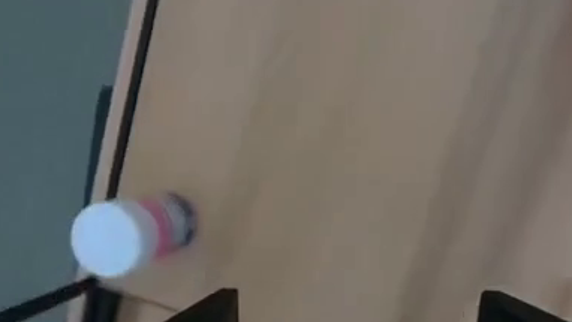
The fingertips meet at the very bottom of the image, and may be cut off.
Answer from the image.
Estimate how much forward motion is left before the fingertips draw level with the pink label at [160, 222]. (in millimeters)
153 mm.
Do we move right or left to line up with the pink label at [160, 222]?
Left.
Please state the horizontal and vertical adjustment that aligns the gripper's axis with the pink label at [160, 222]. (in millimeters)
99 mm to the left, 29 mm down.
